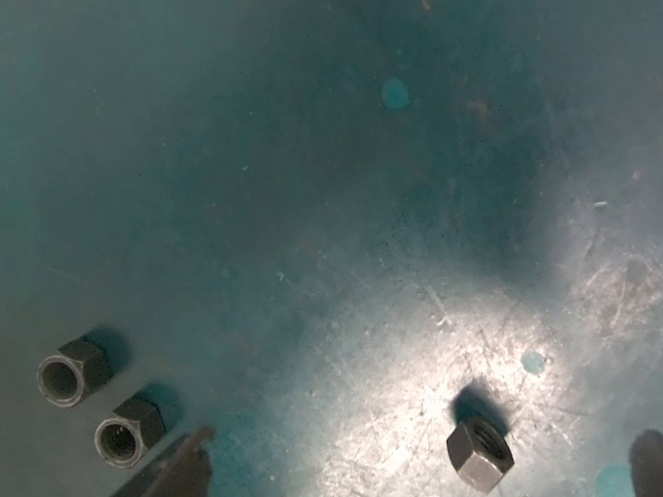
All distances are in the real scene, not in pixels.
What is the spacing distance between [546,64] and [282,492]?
0.186m

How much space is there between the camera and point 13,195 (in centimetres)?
20.3

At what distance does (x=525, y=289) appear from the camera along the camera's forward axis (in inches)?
5.76

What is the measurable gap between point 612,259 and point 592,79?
0.057 metres

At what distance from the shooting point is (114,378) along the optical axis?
20.8 centimetres

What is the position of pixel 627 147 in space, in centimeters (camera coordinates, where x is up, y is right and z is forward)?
(3.1, 9.7, 12.6)

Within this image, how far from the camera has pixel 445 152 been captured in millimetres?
145

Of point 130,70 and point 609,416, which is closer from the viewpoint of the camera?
point 609,416

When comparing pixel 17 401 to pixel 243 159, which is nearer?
pixel 243 159

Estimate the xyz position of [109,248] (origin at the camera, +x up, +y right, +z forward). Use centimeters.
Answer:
(0.1, -8.5, 19.5)

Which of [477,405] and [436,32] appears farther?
[477,405]

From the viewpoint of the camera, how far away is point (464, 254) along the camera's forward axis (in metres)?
0.151

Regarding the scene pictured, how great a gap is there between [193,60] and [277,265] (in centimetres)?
7.7

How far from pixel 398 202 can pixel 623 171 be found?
77mm

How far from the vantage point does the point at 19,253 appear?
0.684 feet

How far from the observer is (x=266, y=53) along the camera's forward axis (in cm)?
15.8

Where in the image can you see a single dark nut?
(481,457)

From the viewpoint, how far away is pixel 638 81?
4.76 inches
